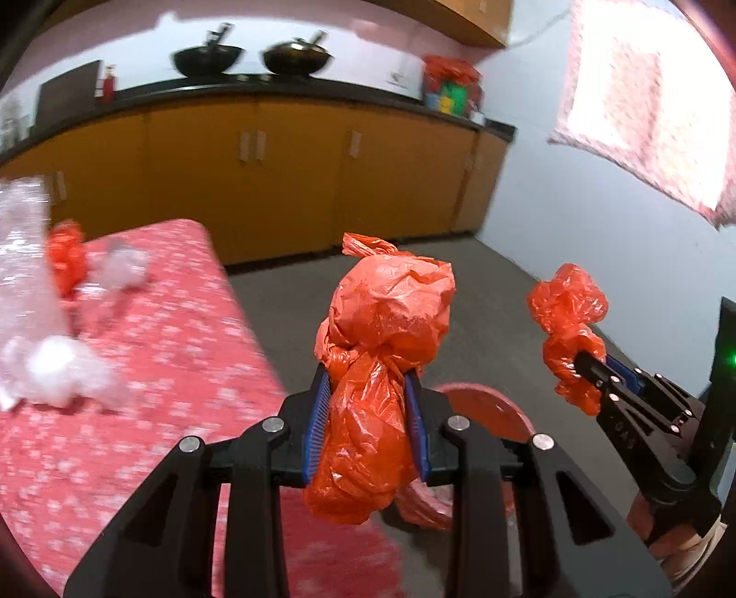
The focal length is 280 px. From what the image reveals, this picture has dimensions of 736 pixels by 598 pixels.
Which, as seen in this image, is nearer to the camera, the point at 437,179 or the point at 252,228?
the point at 252,228

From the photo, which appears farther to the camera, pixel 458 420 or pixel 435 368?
pixel 435 368

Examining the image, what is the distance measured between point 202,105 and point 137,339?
33.52 inches

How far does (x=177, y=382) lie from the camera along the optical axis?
0.578ft

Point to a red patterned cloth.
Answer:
[184, 345]

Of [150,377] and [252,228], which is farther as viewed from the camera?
[252,228]

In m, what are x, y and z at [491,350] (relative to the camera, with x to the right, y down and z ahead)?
(0.479, 0.197, 1.004)

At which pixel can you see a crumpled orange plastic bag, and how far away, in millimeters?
(387,318), 102 millimeters

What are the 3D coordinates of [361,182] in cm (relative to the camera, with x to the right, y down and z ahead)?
(-2.4, -50.6, 116.1)

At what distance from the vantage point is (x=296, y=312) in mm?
1004

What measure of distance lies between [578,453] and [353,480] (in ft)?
3.354

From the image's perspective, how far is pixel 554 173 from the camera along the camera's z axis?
4.286 feet

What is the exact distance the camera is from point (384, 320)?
103 mm

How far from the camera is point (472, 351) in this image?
3.229ft

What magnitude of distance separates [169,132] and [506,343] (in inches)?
57.36

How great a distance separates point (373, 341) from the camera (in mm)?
106

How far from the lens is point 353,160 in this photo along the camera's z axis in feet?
3.524

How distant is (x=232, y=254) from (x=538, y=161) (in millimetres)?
1762

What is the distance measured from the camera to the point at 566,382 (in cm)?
18.0
